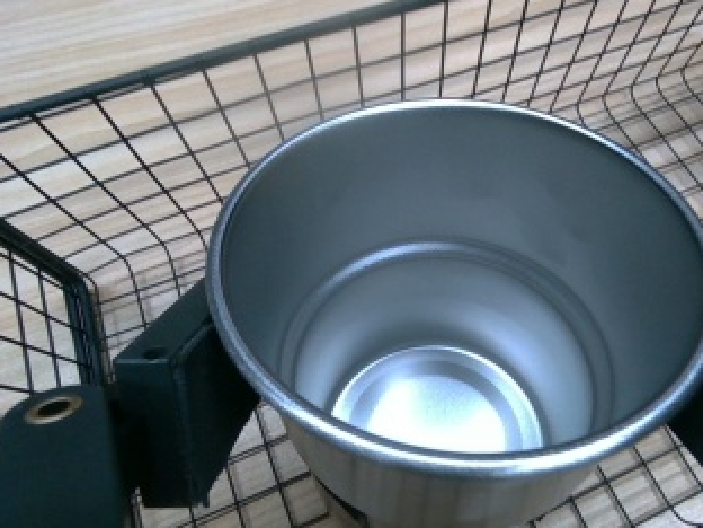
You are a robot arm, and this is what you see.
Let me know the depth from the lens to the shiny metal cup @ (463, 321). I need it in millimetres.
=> 124 millimetres.
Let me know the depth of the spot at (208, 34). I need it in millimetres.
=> 226 millimetres.
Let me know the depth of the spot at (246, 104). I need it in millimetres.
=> 209 millimetres.
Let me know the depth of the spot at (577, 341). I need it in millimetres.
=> 98 millimetres.
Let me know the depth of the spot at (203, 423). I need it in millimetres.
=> 72 millimetres.
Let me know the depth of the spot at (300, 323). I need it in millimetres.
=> 101 millimetres.
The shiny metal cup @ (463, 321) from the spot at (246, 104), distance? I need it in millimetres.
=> 138 millimetres.
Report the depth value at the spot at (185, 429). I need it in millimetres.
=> 68 millimetres.
